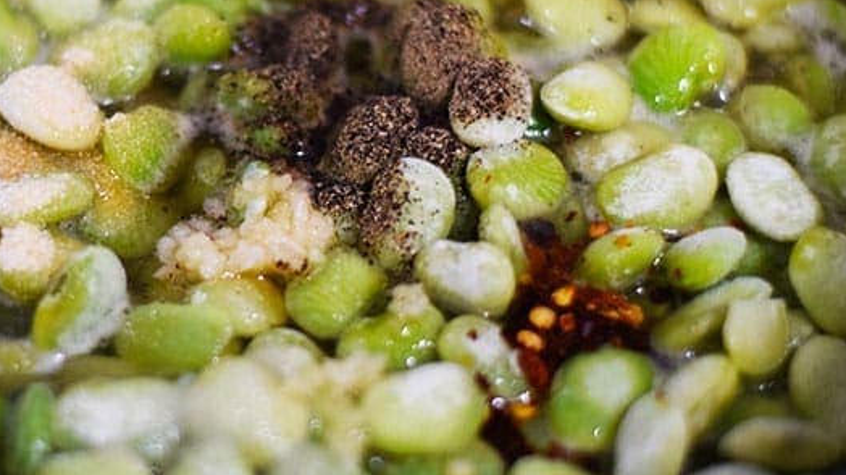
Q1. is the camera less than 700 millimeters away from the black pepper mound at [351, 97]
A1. yes

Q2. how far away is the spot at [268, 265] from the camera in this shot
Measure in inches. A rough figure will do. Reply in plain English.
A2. The camera sees the spot at [268, 265] at a depth of 11 inches.

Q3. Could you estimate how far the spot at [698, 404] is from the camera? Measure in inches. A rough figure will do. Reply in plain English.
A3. From the lens, the spot at [698, 404] is about 10 inches away.

